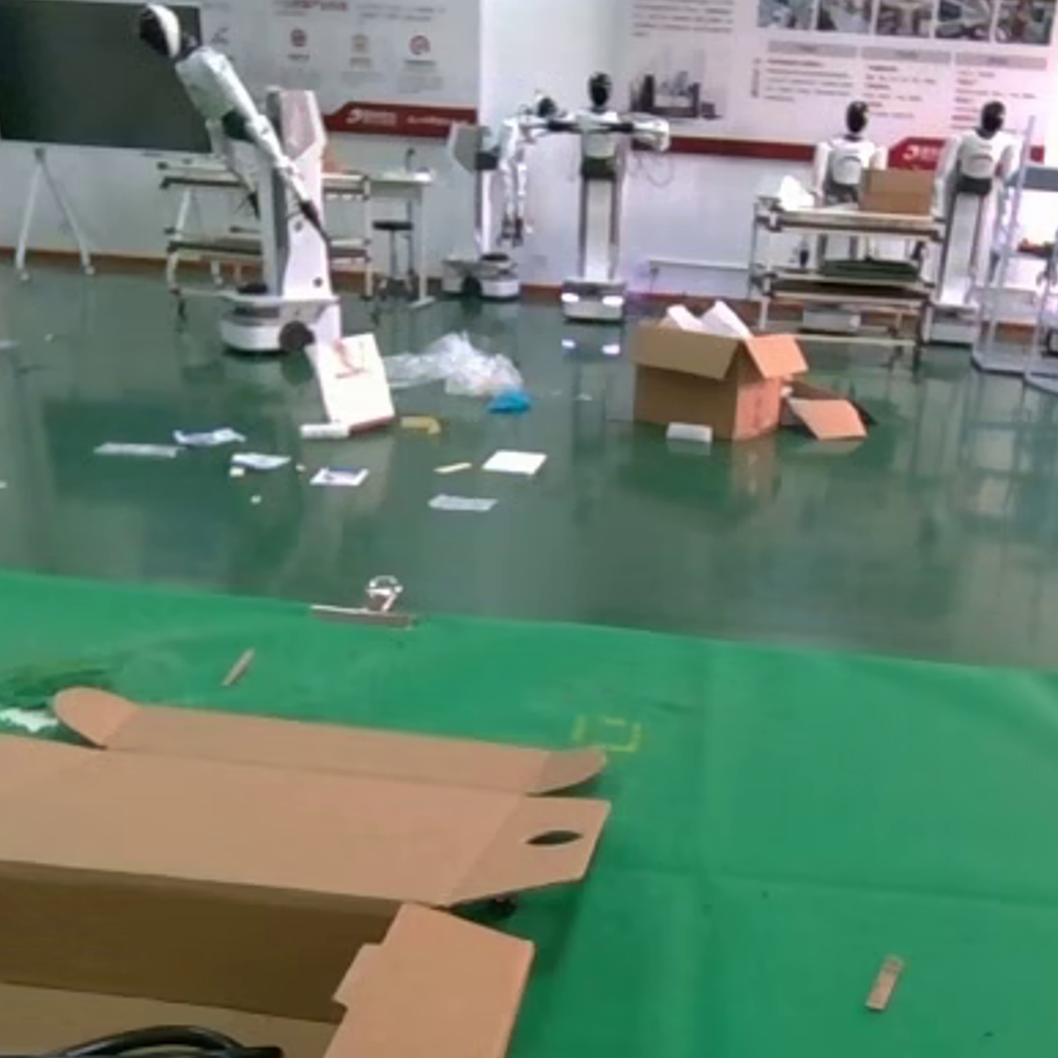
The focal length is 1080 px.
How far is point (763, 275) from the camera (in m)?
5.572
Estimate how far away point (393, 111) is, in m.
5.529
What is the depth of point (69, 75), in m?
5.275
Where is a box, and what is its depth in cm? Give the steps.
Location: (700, 379)
Edge pixels: (636, 376), (781, 389)
Size in pixels = √((781 − 636)² + (389 − 376)²) = 146 px
Real size ≈ 57.2 cm
Distance = focal length × real size ÷ size in pixels = 1080 × 57.2 ÷ 146 = 423.1 cm
